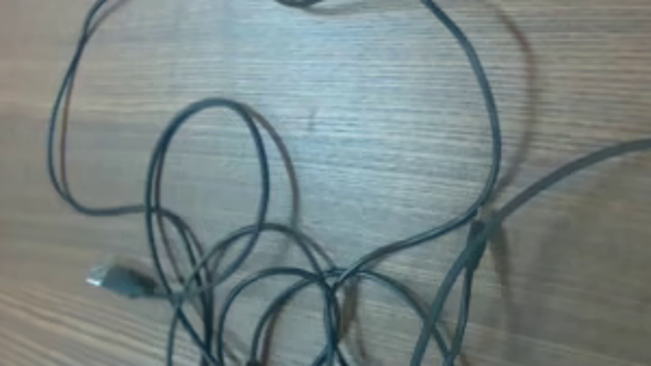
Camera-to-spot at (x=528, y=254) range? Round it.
roughly 31 centimeters
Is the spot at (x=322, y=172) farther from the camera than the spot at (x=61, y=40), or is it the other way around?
the spot at (x=61, y=40)
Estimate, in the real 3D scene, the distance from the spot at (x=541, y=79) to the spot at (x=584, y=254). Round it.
roughly 8 centimeters
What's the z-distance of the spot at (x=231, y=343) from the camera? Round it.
roughly 40 centimeters
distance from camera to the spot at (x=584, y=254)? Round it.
roughly 29 centimeters
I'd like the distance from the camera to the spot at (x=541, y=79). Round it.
roughly 30 centimeters
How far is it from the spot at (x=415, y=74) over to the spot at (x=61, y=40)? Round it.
roughly 27 centimeters
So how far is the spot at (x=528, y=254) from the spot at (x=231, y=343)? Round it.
roughly 18 centimeters
